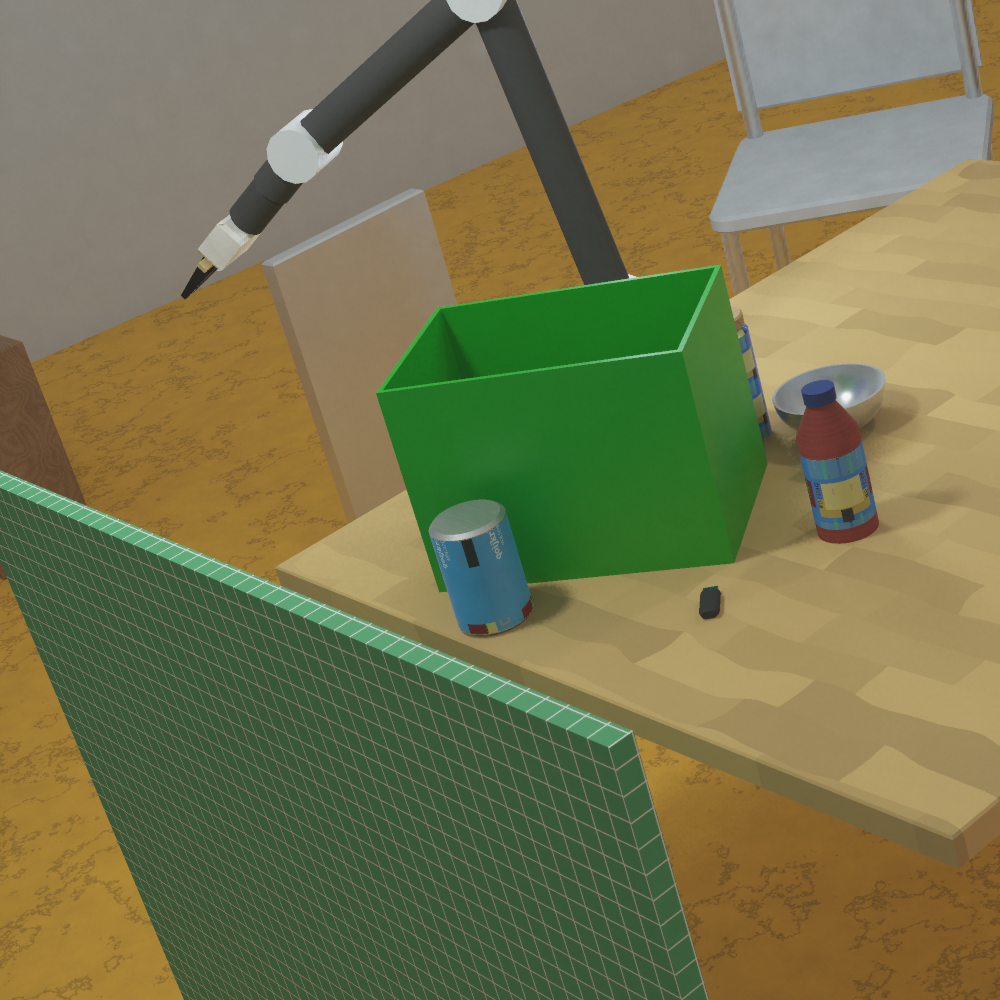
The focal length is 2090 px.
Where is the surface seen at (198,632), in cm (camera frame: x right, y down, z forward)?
(-24.6, 10.8, 170.0)

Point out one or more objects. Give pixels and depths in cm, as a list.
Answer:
- can (481, 567): 191.3 cm
- plug (709, 602): 187.6 cm

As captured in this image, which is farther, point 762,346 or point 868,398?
point 762,346

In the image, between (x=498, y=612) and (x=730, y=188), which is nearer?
(x=498, y=612)

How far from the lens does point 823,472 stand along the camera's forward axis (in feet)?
6.22

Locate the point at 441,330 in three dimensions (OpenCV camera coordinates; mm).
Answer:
(-59, -172, 2120)

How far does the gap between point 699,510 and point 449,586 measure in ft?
0.80

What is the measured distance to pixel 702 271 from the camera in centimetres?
202.7

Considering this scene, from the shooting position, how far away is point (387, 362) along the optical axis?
3.46 m

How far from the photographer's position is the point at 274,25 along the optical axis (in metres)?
5.21

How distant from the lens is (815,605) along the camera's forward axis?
6.041 feet

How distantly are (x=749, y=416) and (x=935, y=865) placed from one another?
718 mm

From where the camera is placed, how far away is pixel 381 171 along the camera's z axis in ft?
17.93

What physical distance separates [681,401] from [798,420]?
0.846ft

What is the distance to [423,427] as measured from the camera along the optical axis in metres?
1.97

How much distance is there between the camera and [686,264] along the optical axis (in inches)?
177.87

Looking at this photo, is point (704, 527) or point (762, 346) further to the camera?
point (762, 346)

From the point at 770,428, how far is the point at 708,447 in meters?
0.28
